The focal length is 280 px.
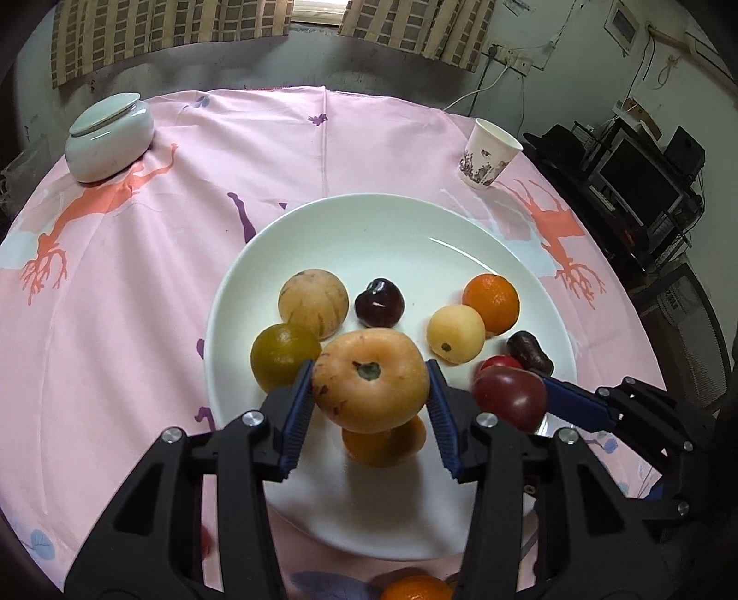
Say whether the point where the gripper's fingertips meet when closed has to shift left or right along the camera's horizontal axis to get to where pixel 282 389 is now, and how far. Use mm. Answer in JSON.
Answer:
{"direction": "left", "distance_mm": 32}

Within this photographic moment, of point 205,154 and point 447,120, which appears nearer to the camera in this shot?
point 205,154

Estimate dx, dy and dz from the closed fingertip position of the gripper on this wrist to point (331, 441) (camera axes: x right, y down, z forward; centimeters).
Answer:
(-2.0, 4.7, 1.0)

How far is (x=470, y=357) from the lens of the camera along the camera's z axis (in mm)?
172

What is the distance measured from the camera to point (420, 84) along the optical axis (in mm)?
823

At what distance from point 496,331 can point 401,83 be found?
1.004 m

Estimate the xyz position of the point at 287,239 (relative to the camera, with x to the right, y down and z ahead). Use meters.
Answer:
(-0.055, -0.036, 0.185)

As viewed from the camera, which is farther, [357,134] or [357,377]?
[357,134]

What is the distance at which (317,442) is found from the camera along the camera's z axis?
0.452 ft

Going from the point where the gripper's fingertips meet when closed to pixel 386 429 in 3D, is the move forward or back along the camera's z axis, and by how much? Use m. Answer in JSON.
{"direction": "back", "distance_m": 0.033}

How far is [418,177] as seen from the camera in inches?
12.74

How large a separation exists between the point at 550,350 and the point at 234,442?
0.227 meters

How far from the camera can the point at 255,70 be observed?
66.7cm

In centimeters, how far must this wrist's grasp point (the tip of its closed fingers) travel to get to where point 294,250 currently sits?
10.1

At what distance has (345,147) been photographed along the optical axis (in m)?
0.325

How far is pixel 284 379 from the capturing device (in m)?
0.126

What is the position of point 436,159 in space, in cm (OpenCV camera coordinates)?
(9.5, -18.8, 36.1)

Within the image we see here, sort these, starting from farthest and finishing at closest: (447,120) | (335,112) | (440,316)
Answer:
(447,120)
(335,112)
(440,316)

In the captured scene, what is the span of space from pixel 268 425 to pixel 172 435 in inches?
1.25

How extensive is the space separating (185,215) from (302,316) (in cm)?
16.5

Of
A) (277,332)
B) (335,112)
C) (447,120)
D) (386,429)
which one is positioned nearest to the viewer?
(386,429)

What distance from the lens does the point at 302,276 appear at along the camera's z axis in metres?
0.159

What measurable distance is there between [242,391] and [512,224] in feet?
1.097

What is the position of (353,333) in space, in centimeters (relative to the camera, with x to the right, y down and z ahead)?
(-0.6, 1.6, 11.3)

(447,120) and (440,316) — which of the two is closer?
(440,316)

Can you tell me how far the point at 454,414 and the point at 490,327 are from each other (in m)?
0.117

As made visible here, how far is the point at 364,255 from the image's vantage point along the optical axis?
218 mm
